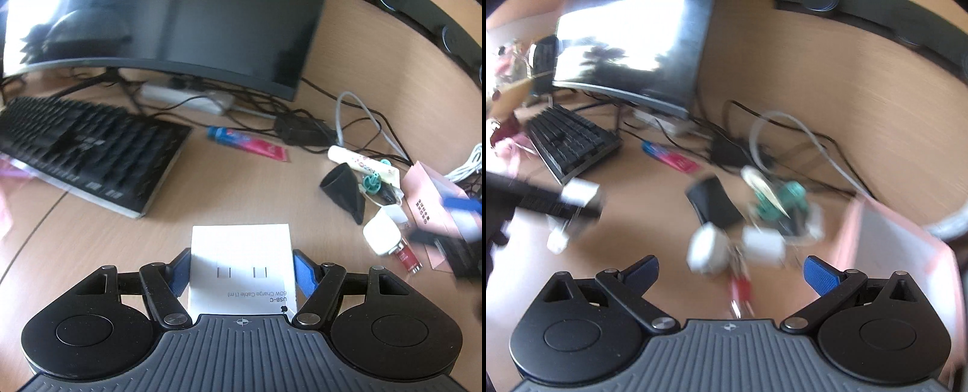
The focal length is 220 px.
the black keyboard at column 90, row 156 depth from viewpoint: 205 millimeters.
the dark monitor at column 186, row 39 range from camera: 247 millimeters.
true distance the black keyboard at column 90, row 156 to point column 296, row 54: 273 millimeters.
